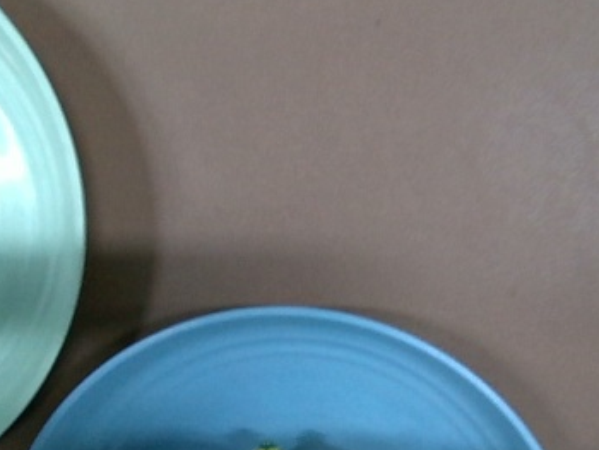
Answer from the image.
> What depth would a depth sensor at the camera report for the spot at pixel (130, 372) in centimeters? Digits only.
22.1
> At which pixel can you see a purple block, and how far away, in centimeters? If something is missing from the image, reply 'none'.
none
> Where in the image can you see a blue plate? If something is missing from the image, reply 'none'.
(391, 384)
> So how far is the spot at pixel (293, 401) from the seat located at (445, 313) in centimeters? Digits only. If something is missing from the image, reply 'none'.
none
